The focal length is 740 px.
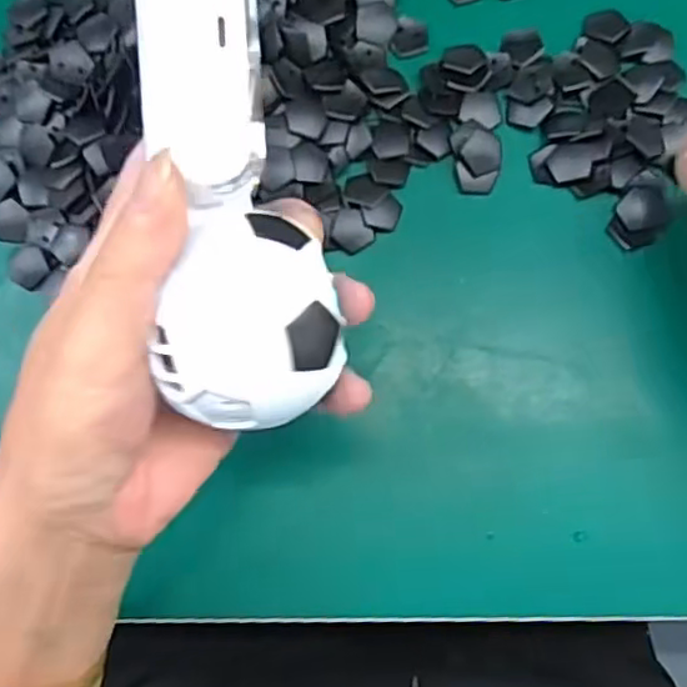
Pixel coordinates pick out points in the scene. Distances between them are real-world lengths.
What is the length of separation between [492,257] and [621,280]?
54 millimetres

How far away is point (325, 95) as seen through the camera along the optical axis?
328mm

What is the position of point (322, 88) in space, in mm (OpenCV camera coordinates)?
(-9, -111, 328)

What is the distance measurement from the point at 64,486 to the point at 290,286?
0.275ft

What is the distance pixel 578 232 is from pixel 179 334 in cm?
19.8

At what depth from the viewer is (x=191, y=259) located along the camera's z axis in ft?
0.647

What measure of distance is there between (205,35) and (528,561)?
25.7cm

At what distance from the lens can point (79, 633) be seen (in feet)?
0.756

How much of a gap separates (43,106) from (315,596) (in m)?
0.245

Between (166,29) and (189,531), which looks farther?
(189,531)

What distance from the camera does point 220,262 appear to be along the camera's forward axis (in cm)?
19.7

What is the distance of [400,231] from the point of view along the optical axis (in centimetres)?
32.5

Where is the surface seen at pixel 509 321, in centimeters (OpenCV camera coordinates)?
(7.0, -0.9, 31.9)

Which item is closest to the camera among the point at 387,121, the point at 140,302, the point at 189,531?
the point at 140,302

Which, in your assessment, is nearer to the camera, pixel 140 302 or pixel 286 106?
pixel 140 302

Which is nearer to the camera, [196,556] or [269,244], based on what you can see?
[269,244]

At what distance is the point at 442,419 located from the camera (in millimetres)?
315

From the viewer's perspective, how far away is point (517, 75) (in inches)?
13.13

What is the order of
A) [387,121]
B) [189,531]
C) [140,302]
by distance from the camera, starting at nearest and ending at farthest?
[140,302] < [189,531] < [387,121]

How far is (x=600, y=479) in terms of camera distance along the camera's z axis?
329 millimetres

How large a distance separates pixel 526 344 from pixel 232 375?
159 millimetres

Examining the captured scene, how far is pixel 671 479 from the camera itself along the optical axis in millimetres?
332

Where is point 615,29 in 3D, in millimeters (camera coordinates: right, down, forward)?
(120, -138, 340)
